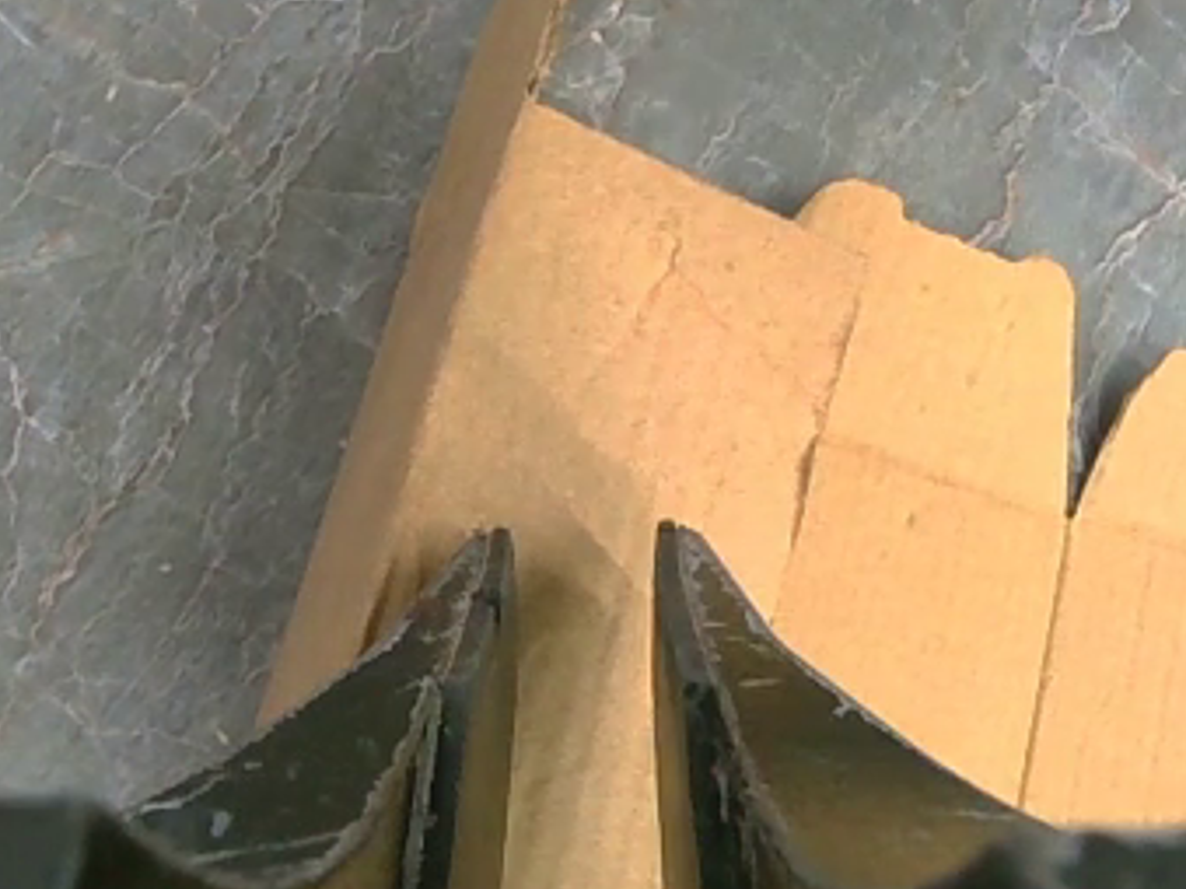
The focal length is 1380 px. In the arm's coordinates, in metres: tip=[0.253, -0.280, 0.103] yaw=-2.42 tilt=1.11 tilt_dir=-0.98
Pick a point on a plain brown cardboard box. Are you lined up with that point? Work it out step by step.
Plain brown cardboard box: at (620, 351)
Where the gripper would land, going straight down: (563, 576)
Error right in the image ≈ 0.006 m
Error up in the image ≈ 0.027 m
Image right, in the arm's axes = (cos(yaw), sin(yaw)) = (cos(-2.42), sin(-2.42)) = (-0.751, -0.661)
Image up, in the arm's axes = (-sin(yaw), cos(yaw)) = (0.661, -0.751)
Move = error right * image right + error up * image up = 0.006 * (-0.751, -0.661) + 0.027 * (0.661, -0.751) = (0.013, -0.024) m
Goal = tip + move = (0.253, -0.280) + (0.013, -0.024) = (0.266, -0.304) m
Distance to move = sqrt(0.013^2 + (-0.024)^2) = 0.027 m
Lined up (within 0.02 m)? 0.027 >= 0.02, so no
